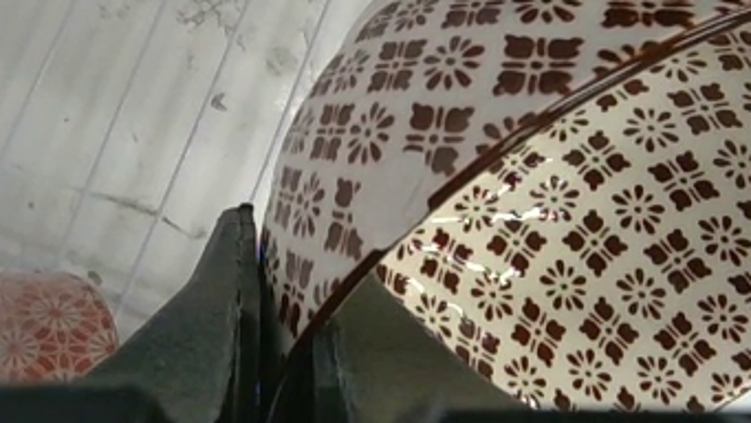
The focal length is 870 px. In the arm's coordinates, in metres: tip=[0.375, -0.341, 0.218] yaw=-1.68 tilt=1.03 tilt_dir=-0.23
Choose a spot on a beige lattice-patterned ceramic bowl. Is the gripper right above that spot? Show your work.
Beige lattice-patterned ceramic bowl: pixel (630, 146)
Where the gripper would land: (293, 229)
Error right in the image: about 0.069 m
Error up in the image: about 0.017 m
Image right, in the arm's axes = (cos(yaw), sin(yaw)) = (cos(-1.68), sin(-1.68)) = (-0.109, -0.994)
Image up, in the arm's axes = (-sin(yaw), cos(yaw)) = (0.994, -0.109)
Move = error right * image right + error up * image up = 0.069 * (-0.109, -0.994) + 0.017 * (0.994, -0.109) = (0.009, -0.070) m
Goal = tip + move = (0.375, -0.341) + (0.009, -0.070) = (0.384, -0.411) m
Length of the move = sqrt(0.009^2 + (-0.070)^2) = 0.071 m
Lined up (within 0.02 m)? 0.071 >= 0.02, so no
